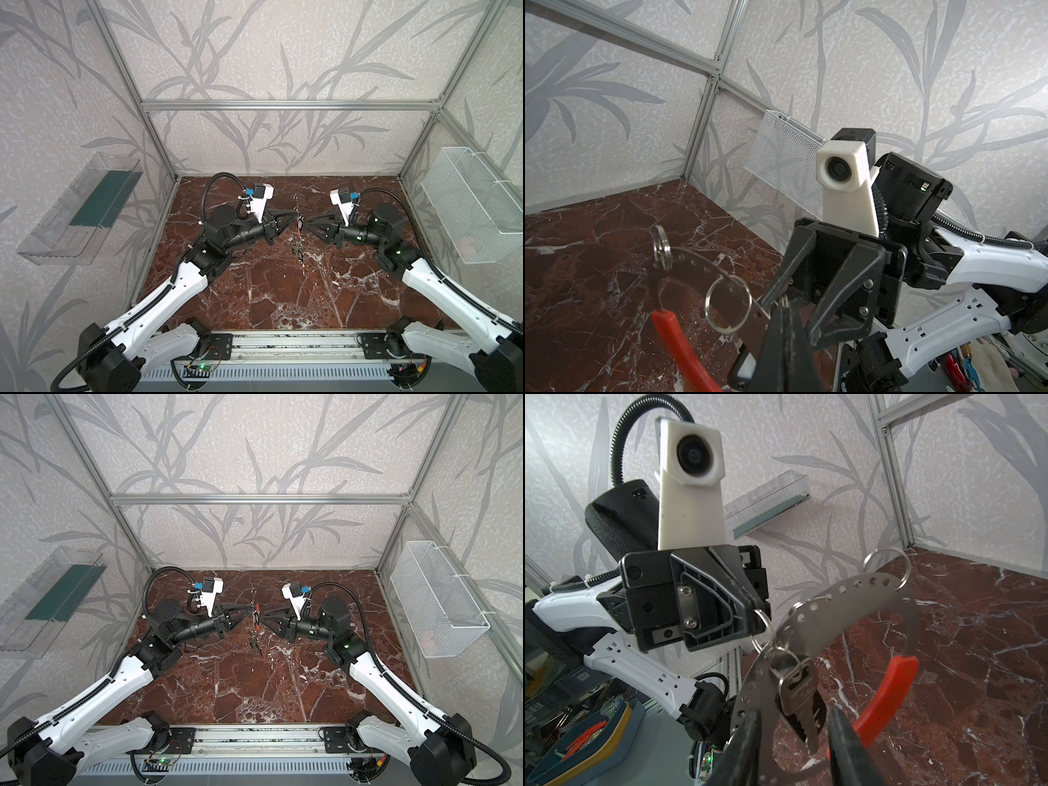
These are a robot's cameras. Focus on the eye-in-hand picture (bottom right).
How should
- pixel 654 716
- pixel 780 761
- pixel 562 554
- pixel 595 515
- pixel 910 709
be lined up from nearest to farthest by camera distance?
pixel 595 515 < pixel 910 709 < pixel 780 761 < pixel 562 554 < pixel 654 716

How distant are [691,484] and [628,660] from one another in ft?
1.304

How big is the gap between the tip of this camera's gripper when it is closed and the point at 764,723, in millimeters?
40

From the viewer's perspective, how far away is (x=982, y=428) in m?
0.455

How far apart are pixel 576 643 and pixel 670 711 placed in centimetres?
19.2

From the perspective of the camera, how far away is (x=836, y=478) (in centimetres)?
70.3

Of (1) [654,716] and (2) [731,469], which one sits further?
(1) [654,716]

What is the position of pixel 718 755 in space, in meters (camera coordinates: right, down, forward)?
(-0.148, 0.339, 0.485)

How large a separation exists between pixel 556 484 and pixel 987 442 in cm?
98.1

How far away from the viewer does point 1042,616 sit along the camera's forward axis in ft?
1.284

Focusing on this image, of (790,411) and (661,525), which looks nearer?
(661,525)

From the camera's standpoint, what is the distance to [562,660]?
14.67 inches

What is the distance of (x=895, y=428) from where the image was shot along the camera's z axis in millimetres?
640

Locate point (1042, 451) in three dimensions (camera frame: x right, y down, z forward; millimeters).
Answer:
(464, -235, 392)

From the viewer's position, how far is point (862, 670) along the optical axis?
485 millimetres

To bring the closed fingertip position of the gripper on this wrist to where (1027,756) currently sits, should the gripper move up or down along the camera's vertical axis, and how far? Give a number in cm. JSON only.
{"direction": "down", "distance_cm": 14.9}

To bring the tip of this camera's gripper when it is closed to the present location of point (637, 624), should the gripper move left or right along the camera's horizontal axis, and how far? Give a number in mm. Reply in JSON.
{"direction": "left", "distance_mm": 101}

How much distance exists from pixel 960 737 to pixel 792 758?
28.0 cm

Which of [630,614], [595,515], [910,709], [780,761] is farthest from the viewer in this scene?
[780,761]

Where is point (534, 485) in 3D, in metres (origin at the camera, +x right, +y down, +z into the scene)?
(-0.592, -0.230, 0.537)

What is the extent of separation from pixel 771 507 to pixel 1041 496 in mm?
564

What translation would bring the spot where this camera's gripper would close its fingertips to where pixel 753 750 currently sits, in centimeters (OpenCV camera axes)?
(-1.2, 0.0, -1.9)

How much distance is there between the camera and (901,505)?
75.6 centimetres

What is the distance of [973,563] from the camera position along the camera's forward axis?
22.46 inches

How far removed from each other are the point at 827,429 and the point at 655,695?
2.499ft

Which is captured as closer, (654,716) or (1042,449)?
(1042,449)

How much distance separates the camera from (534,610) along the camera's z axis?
33.4cm
